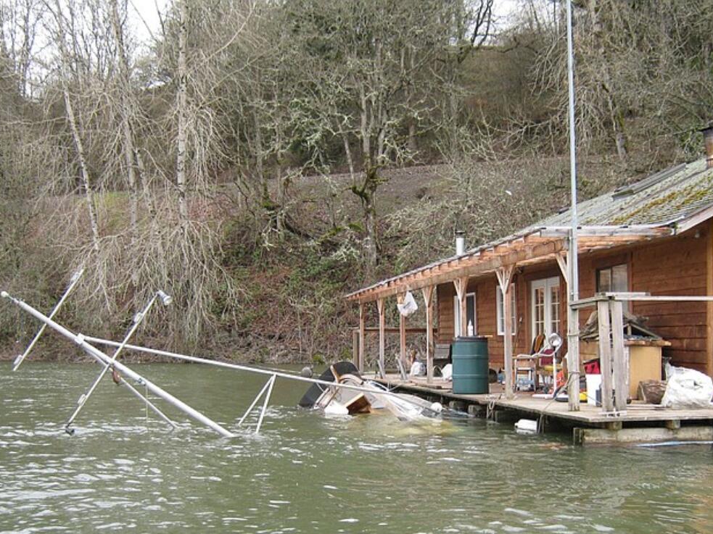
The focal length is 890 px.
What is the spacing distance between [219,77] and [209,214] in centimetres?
464

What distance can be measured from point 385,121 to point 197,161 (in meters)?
9.00

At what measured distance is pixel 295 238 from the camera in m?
35.2

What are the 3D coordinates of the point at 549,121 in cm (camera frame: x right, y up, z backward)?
(609, 460, -2782)

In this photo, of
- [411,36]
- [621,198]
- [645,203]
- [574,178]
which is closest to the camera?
[574,178]

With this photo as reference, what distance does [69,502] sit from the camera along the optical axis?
826cm

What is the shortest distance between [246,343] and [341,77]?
10.5 meters

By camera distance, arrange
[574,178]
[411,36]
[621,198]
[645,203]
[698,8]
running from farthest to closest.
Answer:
[411,36]
[698,8]
[621,198]
[645,203]
[574,178]

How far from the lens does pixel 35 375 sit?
25242 mm

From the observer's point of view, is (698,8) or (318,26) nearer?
(698,8)

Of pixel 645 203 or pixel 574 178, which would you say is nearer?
pixel 574 178

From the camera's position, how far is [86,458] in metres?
10.9

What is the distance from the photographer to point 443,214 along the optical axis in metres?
30.7

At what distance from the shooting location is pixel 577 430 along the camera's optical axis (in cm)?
1092

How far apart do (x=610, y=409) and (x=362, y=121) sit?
24508 mm

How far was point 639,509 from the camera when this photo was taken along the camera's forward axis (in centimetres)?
752

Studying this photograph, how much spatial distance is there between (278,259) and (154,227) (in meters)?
9.49

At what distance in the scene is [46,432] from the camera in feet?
43.9

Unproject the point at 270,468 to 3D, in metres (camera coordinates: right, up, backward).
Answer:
(-0.97, -2.26, -9.99)

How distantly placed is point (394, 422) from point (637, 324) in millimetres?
4195

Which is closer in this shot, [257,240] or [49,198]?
[49,198]

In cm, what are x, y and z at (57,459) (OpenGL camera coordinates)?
(-360, -233, -1083)

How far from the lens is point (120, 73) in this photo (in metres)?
27.7
